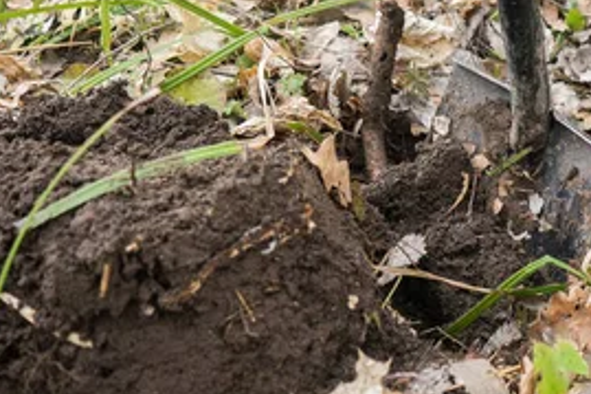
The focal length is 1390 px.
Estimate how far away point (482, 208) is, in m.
1.136
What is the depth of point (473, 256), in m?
1.088
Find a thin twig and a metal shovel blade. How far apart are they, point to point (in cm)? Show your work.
Thin twig: at (381, 86), depth ≈ 116.9 cm
Metal shovel blade: at (561, 161), depth ≈ 115.5 cm
Offset in the image plane ≈ 16.2 cm
Depth offset = 116.9 - 115.5 = 1.4 cm
Distance = sqrt(offset in the image plane^2 + depth offset^2) = sqrt(16.2^2 + 1.4^2) = 16.3 cm
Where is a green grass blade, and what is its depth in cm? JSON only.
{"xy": [130, 179], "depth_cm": 93.3}
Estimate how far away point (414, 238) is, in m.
1.090
